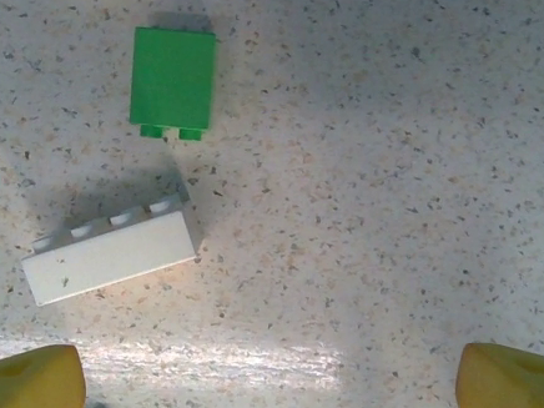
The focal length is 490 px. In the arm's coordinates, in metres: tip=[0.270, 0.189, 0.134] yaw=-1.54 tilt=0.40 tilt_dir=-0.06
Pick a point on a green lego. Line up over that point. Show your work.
Green lego: pixel (172, 77)
Going straight down, the gripper lands at: (257, 250)
Gap right in the picture ~ -0.033 m
Gap up in the picture ~ 0.073 m
Picture right, in the arm's axes = (cos(yaw), sin(yaw)) = (cos(-1.54), sin(-1.54)) = (0.031, -1.000)
Picture up, in the arm's axes = (-sin(yaw), cos(yaw)) = (1.000, 0.031)
Move = gap right * picture right + gap up * picture up = -0.033 * (0.031, -1.000) + 0.073 * (1.000, 0.031) = (0.072, 0.035) m
New position = tip + move = (0.270, 0.189) + (0.072, 0.035) = (0.342, 0.224) m
Length of the move = sqrt(0.072**2 + 0.035**2) = 0.080 m
Lined up already (within 0.02 m)? 0.080 >= 0.02, so no
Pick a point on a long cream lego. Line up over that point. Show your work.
Long cream lego: pixel (112, 253)
Going straight down, the gripper lands at: (257, 250)
Gap right in the picture ~ -0.055 m
Gap up in the picture ~ 0.006 m
Picture right, in the arm's axes = (cos(yaw), sin(yaw)) = (cos(-1.54), sin(-1.54)) = (0.031, -1.000)
Picture up, in the arm's axes = (-sin(yaw), cos(yaw)) = (1.000, 0.031)
Move = gap right * picture right + gap up * picture up = -0.055 * (0.031, -1.000) + 0.006 * (1.000, 0.031) = (0.004, 0.055) m
New position = tip + move = (0.270, 0.189) + (0.004, 0.055) = (0.274, 0.244) m
Length of the move = sqrt(0.004**2 + 0.055**2) = 0.055 m
Lined up already (within 0.02 m)? 0.055 >= 0.02, so no
